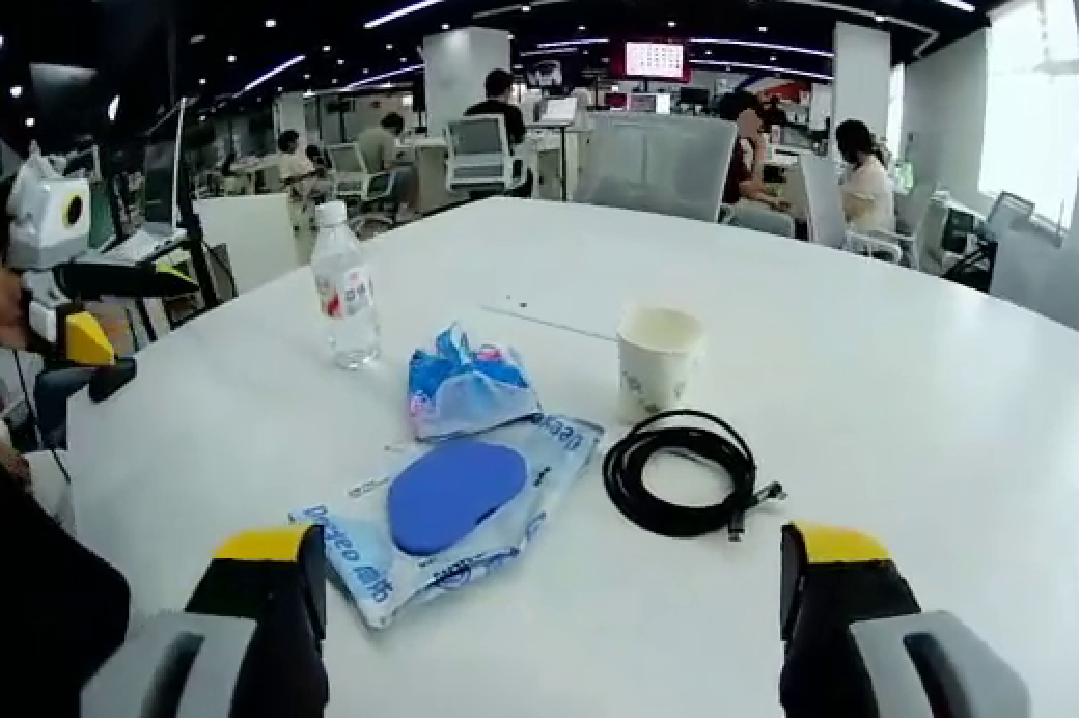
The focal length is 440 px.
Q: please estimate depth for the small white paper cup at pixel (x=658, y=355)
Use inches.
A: around 12.9 inches
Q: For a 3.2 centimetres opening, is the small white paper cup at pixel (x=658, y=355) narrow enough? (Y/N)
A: N
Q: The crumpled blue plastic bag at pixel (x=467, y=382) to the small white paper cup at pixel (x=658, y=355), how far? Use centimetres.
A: around 14.9 centimetres
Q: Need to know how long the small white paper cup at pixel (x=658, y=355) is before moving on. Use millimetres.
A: around 90 millimetres
